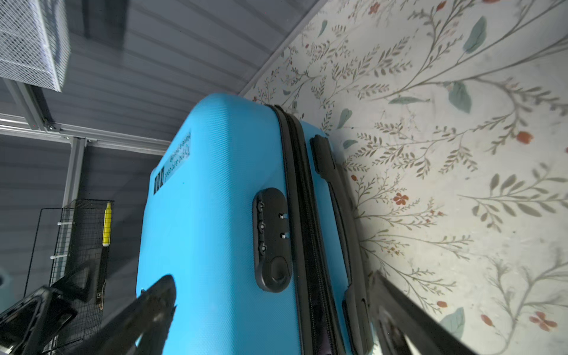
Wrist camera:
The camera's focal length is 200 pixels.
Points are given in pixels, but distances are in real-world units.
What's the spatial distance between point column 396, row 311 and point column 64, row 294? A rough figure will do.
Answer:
About 22 inches.
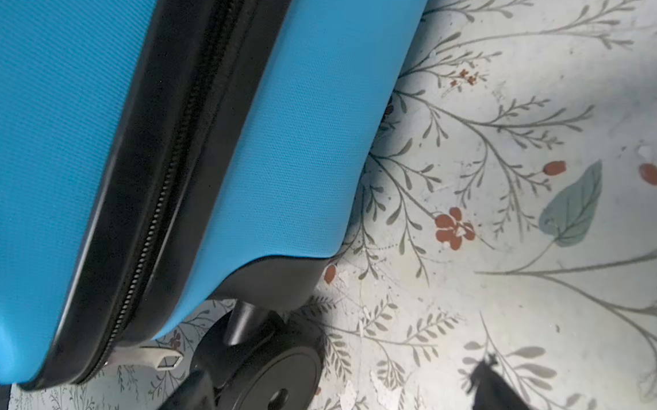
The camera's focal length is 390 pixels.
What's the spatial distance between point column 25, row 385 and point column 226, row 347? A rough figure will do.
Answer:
About 3 inches.
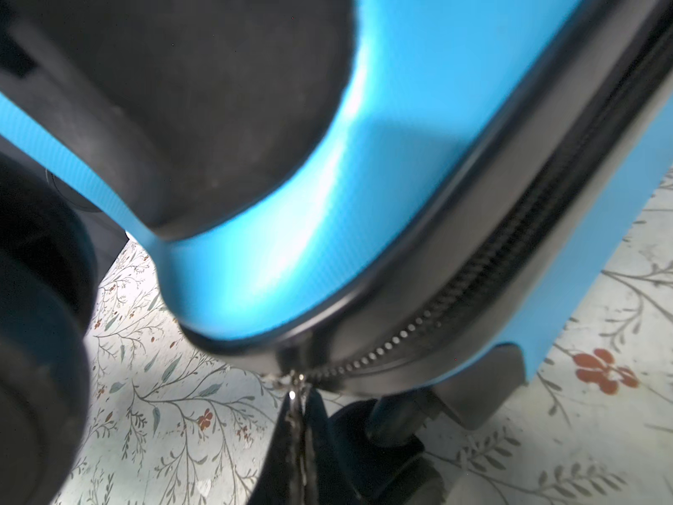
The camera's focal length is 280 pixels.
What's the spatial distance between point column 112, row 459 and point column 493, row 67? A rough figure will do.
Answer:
About 15 inches.
